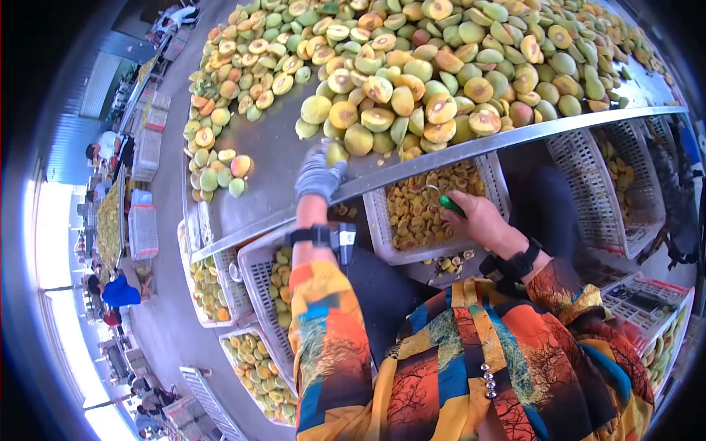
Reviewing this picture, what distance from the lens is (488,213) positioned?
31.5 centimetres

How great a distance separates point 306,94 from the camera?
0.521 meters

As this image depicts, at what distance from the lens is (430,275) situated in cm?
81.6

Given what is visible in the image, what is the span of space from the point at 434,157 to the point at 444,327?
270mm

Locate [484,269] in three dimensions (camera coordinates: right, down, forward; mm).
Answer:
(185, 70, 342)

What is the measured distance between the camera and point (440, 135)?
0.346m

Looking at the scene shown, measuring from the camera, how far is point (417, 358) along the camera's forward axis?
254mm

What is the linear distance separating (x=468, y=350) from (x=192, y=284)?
3.964ft

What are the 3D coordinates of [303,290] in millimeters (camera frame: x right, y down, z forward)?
(-99, 89, 300)

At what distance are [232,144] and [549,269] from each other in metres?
0.845

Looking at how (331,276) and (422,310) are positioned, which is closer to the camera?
(331,276)

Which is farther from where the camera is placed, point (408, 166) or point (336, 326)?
point (408, 166)

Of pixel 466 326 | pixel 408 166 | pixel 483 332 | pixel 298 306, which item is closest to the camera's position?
pixel 483 332

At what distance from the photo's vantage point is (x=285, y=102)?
533mm

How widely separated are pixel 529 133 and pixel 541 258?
21.9cm

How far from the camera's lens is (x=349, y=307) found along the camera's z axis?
335mm

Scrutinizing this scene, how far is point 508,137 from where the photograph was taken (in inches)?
12.59

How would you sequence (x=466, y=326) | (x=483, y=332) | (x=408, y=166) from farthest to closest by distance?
1. (x=408, y=166)
2. (x=466, y=326)
3. (x=483, y=332)

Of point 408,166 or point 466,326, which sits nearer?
point 466,326

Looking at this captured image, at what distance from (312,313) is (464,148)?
34.9cm

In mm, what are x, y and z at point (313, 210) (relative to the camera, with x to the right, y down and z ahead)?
(-94, -26, 344)

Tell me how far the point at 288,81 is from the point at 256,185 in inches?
11.73

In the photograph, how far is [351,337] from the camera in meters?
0.282
